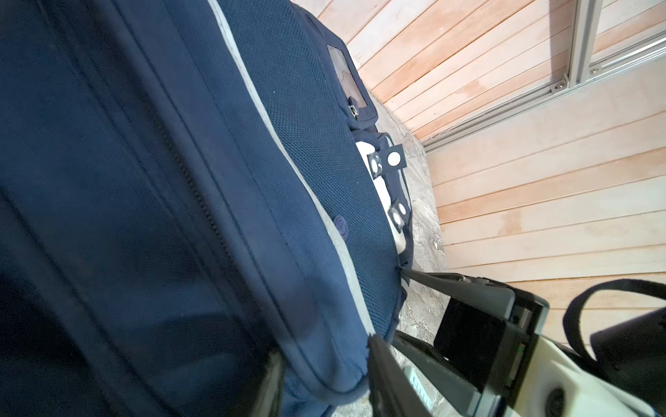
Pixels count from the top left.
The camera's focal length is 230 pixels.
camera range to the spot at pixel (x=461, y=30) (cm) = 48
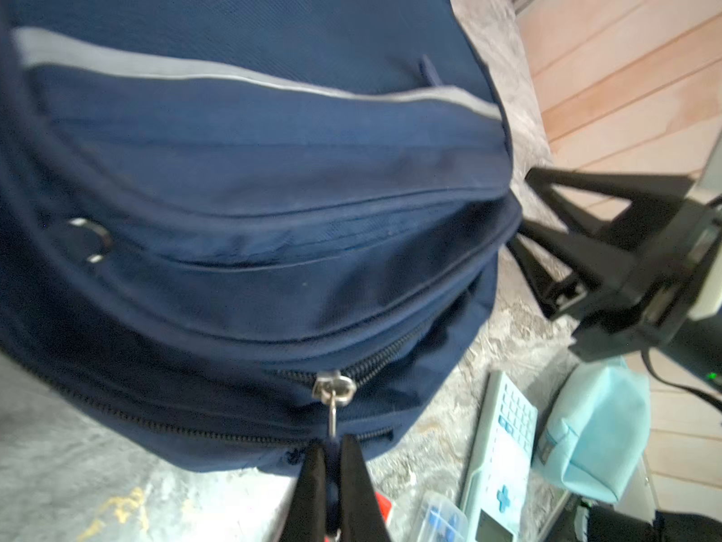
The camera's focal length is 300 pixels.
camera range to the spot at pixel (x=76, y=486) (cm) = 12
